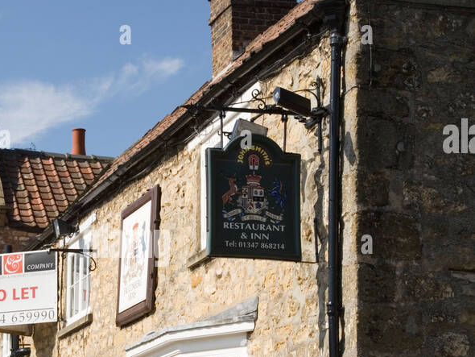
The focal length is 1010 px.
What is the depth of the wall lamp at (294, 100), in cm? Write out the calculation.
Edges: (272, 94), (311, 111)
Real span ~ 32.5 cm
Apparent span = sqrt((311 - 272)**2 + (111 - 94)**2) = 43 px
Depth = focal length * real span / apparent span = 1010 * 32.5 / 43 = 763.4 cm
